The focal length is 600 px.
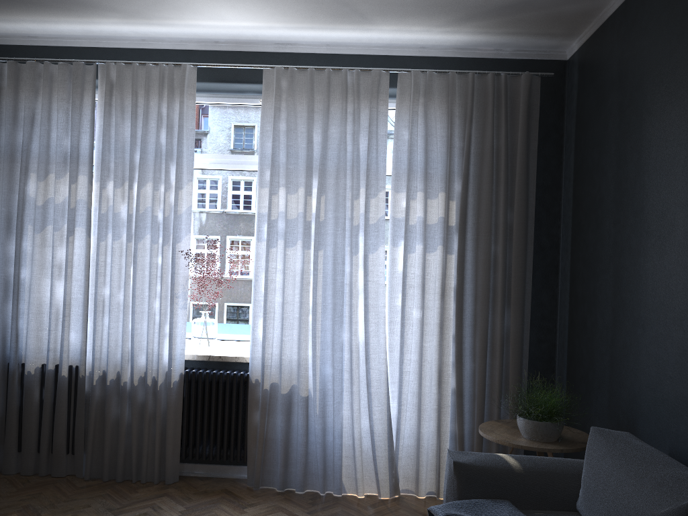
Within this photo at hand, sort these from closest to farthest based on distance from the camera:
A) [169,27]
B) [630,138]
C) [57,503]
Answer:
[630,138] → [57,503] → [169,27]

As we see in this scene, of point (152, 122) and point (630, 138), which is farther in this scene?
point (152, 122)

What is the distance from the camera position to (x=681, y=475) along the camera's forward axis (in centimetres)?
203

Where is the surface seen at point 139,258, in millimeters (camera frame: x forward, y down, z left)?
(3926, -61, 1348)

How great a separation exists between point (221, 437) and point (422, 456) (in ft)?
4.39

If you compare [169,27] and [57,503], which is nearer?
[57,503]

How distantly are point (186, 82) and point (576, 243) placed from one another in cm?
273

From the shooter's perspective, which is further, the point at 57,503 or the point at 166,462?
the point at 166,462

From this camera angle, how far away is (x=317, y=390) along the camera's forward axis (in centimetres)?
386

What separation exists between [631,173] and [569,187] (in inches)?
35.8

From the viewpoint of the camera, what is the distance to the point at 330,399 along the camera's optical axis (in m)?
3.90

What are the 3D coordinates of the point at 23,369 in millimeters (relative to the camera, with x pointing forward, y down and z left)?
(4003, 683, 2156)

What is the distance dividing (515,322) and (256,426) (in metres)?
1.83

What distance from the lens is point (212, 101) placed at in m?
4.33

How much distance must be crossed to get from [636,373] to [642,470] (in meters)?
0.82

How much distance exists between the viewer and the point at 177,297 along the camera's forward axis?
3923mm

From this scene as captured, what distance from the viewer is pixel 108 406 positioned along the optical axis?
12.8 feet

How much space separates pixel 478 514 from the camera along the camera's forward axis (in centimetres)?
252

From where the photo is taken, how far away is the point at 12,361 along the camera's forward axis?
13.0 ft

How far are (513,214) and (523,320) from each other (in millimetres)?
696

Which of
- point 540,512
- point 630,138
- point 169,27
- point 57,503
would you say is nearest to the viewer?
point 540,512

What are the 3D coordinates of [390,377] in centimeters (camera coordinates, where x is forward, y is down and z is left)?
(390, 72, -31)

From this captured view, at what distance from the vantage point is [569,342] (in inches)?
150
